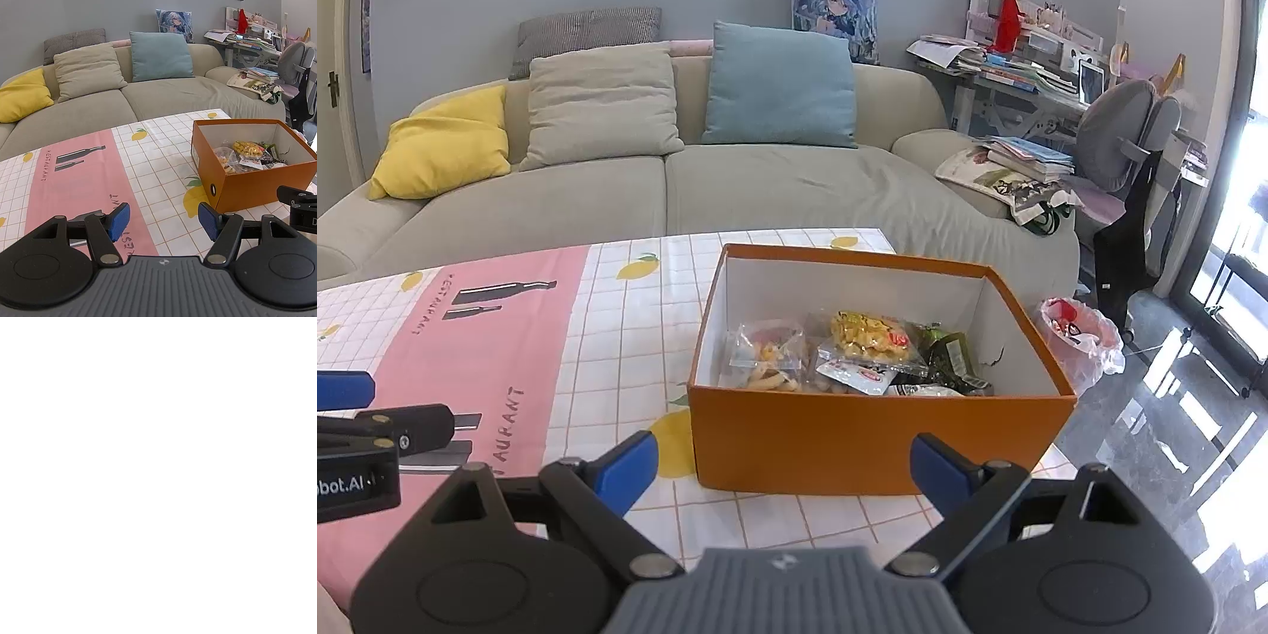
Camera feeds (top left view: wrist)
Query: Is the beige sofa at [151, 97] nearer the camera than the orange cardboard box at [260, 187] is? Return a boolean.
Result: false
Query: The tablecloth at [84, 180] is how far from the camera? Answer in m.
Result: It's about 0.459 m away.
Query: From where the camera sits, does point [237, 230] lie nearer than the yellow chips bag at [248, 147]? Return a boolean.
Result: true
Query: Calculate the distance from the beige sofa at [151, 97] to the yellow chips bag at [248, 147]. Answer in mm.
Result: ~610 mm
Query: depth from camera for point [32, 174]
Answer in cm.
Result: Its depth is about 48.4 cm.
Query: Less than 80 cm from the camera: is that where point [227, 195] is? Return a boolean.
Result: true
